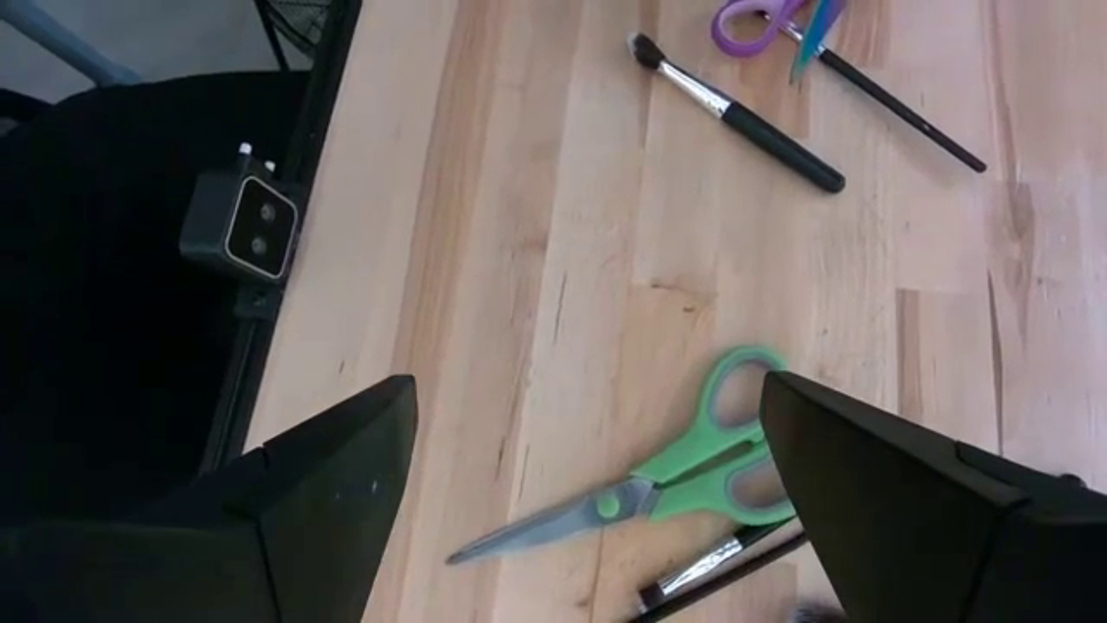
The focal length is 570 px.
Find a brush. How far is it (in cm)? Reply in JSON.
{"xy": [739, 118], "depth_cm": 29.8}
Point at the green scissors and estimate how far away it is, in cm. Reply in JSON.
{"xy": [659, 492], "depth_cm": 25.4}
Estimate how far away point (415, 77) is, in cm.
33.3
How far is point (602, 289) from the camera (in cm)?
29.0
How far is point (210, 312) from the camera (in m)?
0.46
